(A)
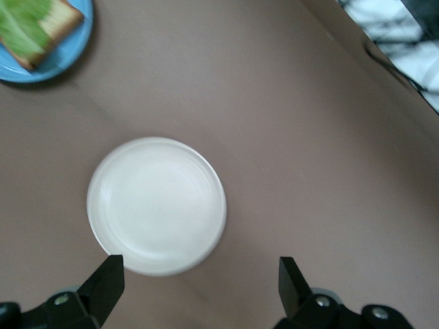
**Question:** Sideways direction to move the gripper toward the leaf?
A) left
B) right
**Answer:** A)

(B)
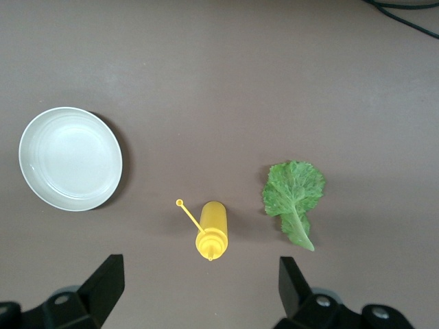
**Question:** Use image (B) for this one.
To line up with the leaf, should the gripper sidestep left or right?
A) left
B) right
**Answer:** B)

